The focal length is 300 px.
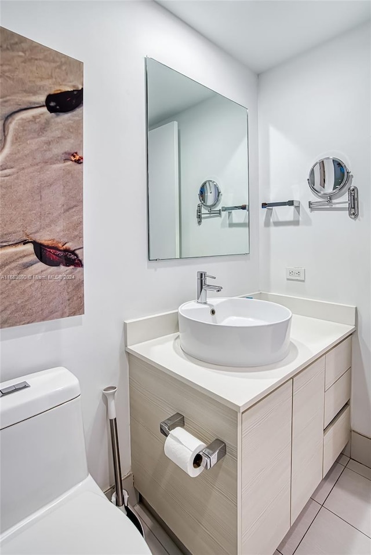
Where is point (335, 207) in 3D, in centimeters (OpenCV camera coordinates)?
(81, -38, 164)

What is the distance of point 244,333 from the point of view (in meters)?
1.08

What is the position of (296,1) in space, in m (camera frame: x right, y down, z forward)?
(0.50, -1.25, 1.37)

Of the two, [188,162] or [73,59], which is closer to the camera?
[73,59]

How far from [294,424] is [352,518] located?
619 millimetres

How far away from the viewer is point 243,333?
108 centimetres

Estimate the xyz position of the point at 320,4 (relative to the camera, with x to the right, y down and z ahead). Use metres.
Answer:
(0.62, -1.25, 1.39)

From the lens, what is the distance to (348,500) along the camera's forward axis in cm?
142

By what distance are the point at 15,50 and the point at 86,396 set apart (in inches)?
49.3

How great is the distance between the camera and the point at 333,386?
1.45m

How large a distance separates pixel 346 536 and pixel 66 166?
6.04ft

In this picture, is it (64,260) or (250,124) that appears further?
(250,124)

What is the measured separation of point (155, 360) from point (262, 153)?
1.50m

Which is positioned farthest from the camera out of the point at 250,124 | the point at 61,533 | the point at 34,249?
the point at 250,124

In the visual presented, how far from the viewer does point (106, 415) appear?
129cm

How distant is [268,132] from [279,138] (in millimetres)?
95

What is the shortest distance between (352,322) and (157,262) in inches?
42.4

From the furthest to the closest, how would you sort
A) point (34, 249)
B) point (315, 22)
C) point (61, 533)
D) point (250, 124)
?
point (250, 124)
point (315, 22)
point (34, 249)
point (61, 533)

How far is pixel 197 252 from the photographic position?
1.62 m

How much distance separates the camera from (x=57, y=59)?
107cm

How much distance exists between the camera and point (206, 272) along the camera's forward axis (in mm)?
1588

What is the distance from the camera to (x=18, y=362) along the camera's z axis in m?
1.04

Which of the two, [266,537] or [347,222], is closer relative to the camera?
[266,537]
